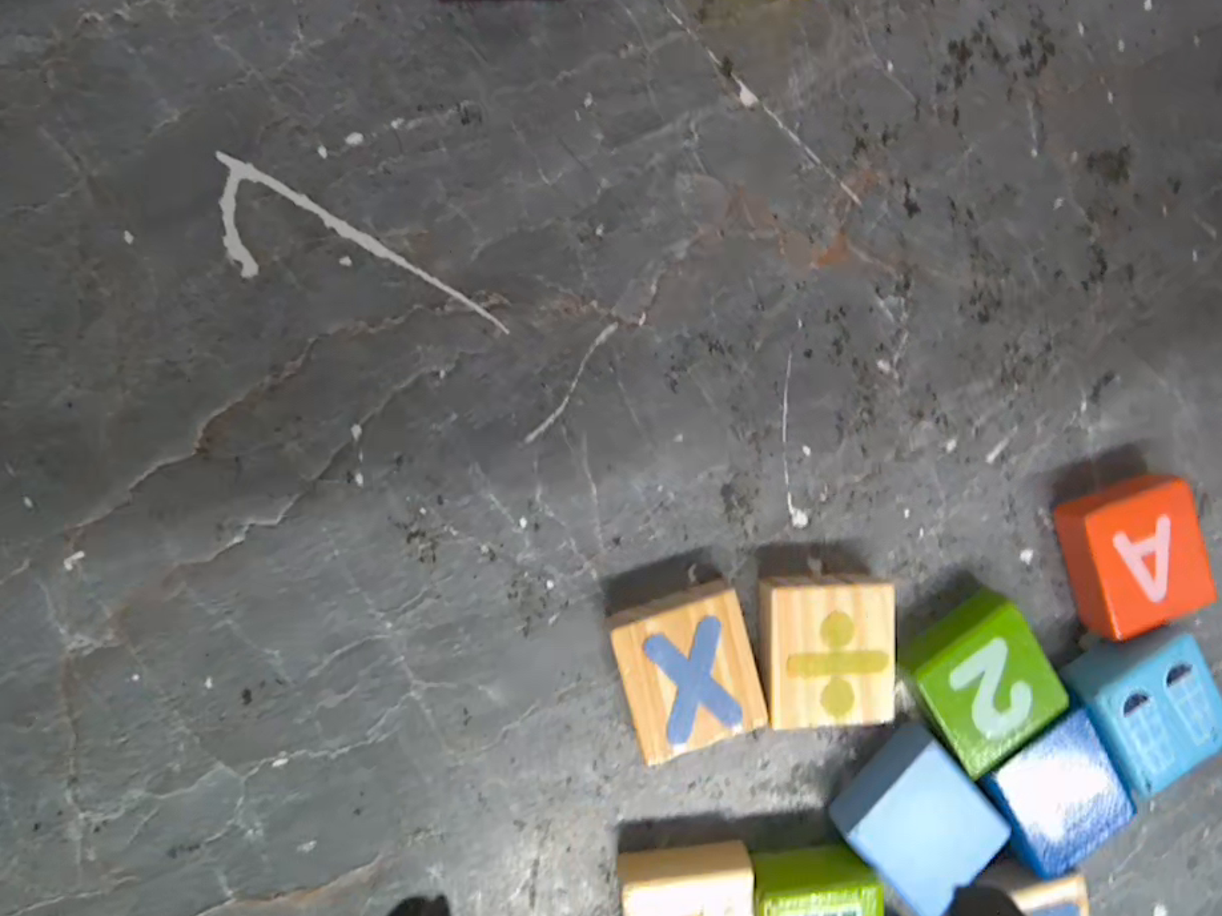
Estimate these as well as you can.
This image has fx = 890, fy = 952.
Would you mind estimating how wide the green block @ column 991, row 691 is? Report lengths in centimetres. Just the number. 3.0
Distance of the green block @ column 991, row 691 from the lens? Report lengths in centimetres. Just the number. 20.8
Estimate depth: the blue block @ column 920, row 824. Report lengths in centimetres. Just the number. 20.7
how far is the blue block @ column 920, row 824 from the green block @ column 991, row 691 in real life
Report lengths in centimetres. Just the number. 3.3
